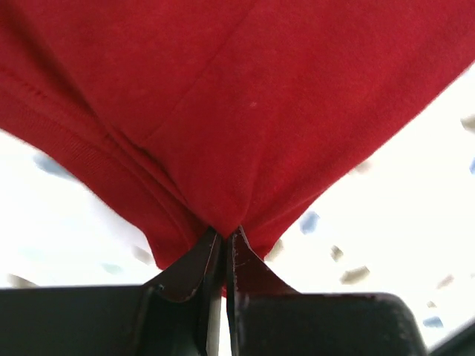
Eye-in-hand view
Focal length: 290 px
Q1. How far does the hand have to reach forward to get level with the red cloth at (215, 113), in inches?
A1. 1.0 in

